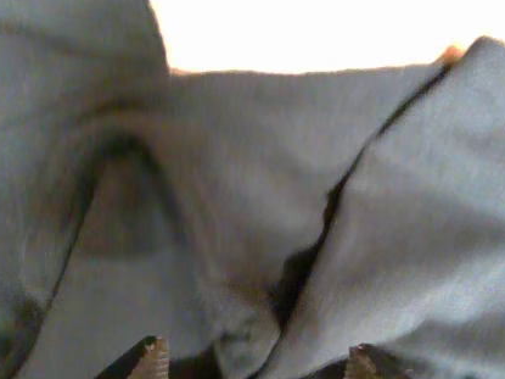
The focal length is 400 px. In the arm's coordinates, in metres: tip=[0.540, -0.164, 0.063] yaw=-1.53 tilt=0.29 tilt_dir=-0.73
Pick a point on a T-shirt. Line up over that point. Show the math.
T-shirt: at (480, 243)
Spot straight below the gripper: (225, 266)
Error right in the picture: about 0.111 m
Error up in the picture: about 0.004 m
Picture right, in the arm's axes = (cos(yaw), sin(yaw)) = (cos(-1.53), sin(-1.53)) = (0.041, -0.999)
Picture up, in the arm's axes = (-sin(yaw), cos(yaw)) = (0.999, 0.041)
Move = error right * picture right + error up * picture up = 0.111 * (0.041, -0.999) + 0.004 * (0.999, 0.041) = (0.009, -0.111) m
Target = tip + move = (0.540, -0.164) + (0.009, -0.111) = (0.549, -0.275) m
Length of the move = sqrt(0.009^2 + (-0.111)^2) = 0.111 m
Lined up before the move (within 0.02 m)? 0.111 >= 0.02, so no
